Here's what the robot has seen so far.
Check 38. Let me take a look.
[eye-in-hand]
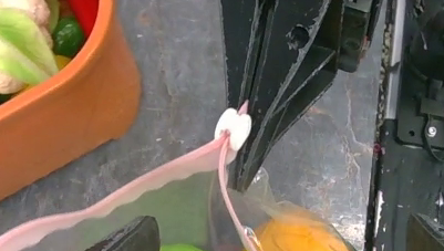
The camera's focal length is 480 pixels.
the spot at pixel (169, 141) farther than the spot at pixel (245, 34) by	30.4 centimetres
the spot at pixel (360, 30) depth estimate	20.9 centimetres
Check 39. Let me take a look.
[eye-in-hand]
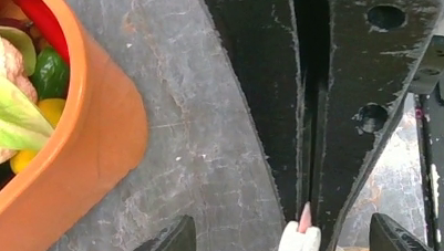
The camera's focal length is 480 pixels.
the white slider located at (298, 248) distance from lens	13.3 centimetres
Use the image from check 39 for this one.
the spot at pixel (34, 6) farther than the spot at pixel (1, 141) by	9.5 centimetres
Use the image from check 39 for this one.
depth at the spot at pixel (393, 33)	9.3 centimetres
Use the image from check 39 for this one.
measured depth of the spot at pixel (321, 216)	13.7 centimetres
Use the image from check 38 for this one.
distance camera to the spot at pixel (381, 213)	44.5 centimetres
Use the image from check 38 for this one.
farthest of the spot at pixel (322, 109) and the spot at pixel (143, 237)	the spot at pixel (322, 109)
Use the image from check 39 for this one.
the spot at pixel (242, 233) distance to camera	42.1 centimetres
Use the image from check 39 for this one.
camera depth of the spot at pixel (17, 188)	28.9 centimetres
